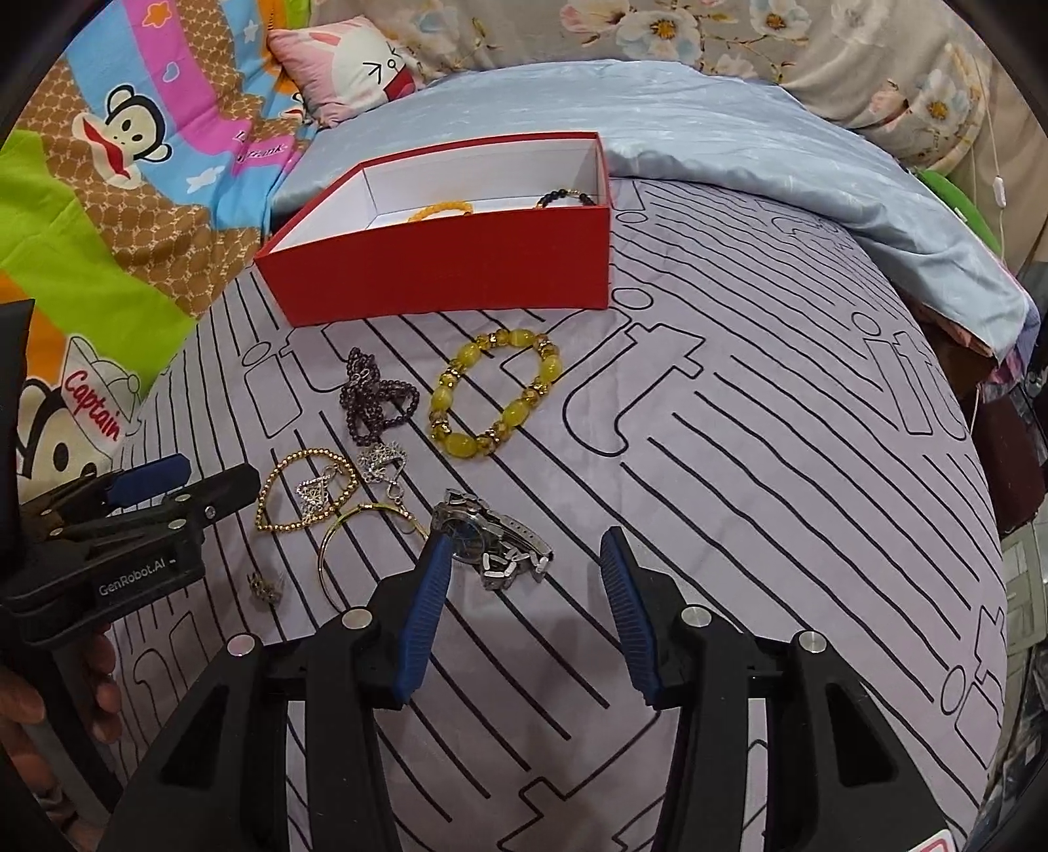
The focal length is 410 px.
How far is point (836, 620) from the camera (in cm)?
12.0
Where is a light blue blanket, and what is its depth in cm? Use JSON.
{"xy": [663, 119], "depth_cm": 40.4}
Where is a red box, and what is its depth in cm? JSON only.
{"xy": [351, 255], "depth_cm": 20.7}
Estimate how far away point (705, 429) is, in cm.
17.8
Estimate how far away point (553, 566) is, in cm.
15.4
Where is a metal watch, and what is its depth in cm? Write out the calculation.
Position in the image: (489, 539)
Edge pixels: (435, 506), (539, 580)
Span in pixels = √((539 − 435)² + (580 − 506)²) = 128 px
Real span ≈ 5.1 cm
Distance from the camera = focal length × real span ÷ span in pixels = 410 × 5.1 ÷ 128 = 16.3 cm
